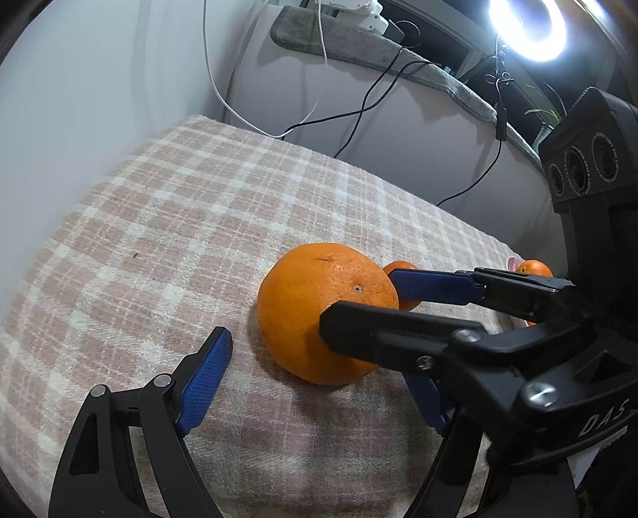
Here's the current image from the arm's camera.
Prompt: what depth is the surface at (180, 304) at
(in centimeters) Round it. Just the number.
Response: 12

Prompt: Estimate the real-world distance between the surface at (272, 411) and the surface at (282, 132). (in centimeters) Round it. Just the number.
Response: 46

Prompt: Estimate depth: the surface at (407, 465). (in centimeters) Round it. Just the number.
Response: 10

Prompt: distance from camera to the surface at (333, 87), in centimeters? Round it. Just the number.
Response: 36

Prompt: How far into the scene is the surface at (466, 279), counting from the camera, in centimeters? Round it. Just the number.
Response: 12

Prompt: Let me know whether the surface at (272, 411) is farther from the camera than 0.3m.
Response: no

